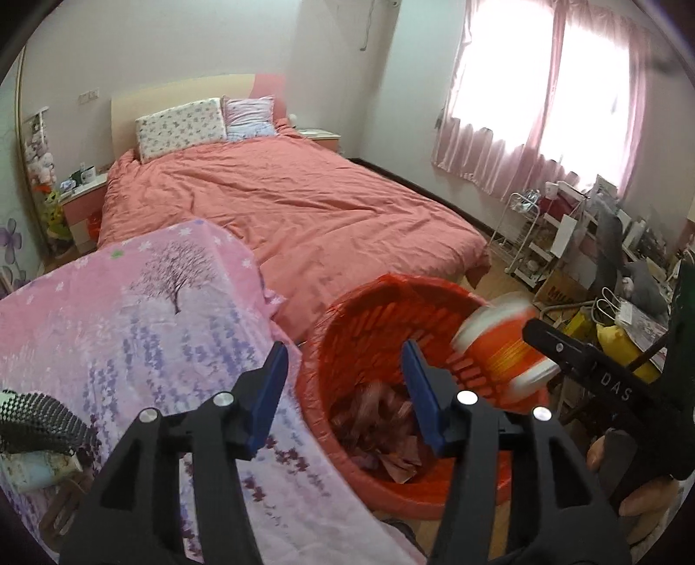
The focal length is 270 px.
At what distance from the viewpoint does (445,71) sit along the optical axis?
69.14 inches

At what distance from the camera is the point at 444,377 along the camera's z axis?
0.090 metres

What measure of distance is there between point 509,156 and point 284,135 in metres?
1.785

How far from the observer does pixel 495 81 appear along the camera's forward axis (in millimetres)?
1448

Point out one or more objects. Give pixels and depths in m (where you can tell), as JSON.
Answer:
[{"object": "orange basket", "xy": [347, 339], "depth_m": 0.320}, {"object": "large bed", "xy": [278, 204], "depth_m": 0.959}, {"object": "pink floral cloth", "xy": [130, 330], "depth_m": 0.192}, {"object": "cup", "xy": [499, 343]}, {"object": "pale packet", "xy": [34, 471]}, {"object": "blurred red woven cloth", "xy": [373, 417], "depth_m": 0.391}]

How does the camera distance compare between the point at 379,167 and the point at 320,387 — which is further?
the point at 379,167

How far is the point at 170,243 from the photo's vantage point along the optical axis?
29.8 centimetres

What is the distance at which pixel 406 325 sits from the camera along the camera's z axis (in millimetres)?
358

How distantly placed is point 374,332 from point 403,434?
0.613 feet

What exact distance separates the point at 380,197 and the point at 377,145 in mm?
1964

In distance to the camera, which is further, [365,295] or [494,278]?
[494,278]

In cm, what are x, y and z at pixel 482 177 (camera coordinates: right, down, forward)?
(116.2, -90.4, 193.0)

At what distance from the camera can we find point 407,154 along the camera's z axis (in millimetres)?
2474

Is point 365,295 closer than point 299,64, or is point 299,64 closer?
point 365,295

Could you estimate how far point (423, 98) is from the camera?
2055 mm

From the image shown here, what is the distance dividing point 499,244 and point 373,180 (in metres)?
1.321

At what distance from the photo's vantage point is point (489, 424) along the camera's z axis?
2.44 inches

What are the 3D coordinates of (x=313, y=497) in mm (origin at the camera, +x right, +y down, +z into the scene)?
(-21, 138, 130)
